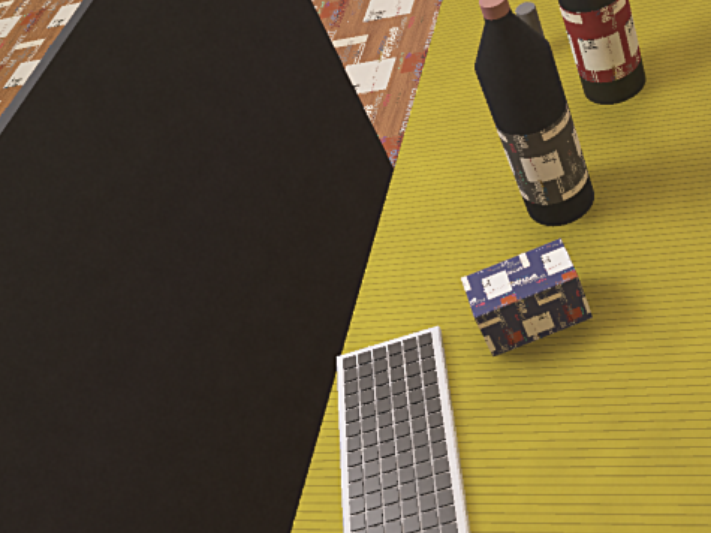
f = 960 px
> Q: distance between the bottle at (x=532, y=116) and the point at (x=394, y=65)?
Straight line: 188.1 cm.
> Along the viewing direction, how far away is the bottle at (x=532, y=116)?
Somewhere near 105.2 cm.
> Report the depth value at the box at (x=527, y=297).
102.4 cm.
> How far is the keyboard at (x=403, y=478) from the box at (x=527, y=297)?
Somewhere around 23.1 cm.
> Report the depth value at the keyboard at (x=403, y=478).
100.6 cm from the camera.
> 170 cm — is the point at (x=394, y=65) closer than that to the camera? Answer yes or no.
no
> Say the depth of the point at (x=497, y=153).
Close to 130.9 cm.
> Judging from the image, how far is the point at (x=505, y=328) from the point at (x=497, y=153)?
It's about 34.2 cm.
